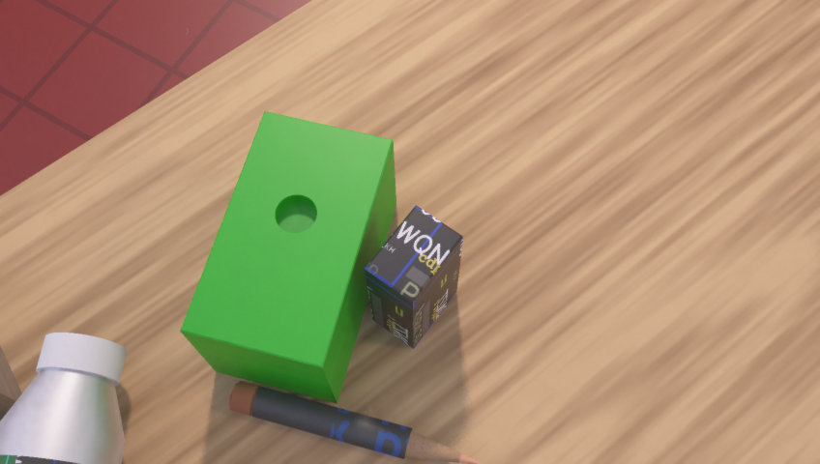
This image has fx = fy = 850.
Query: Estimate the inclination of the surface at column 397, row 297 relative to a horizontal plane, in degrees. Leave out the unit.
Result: 89
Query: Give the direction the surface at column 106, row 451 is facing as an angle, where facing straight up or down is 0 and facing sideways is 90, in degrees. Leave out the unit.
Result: 68
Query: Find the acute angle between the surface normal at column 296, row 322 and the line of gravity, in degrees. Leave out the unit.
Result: 0
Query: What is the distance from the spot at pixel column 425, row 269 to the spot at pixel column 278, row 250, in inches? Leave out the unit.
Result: 2
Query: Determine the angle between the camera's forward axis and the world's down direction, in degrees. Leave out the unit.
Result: 24
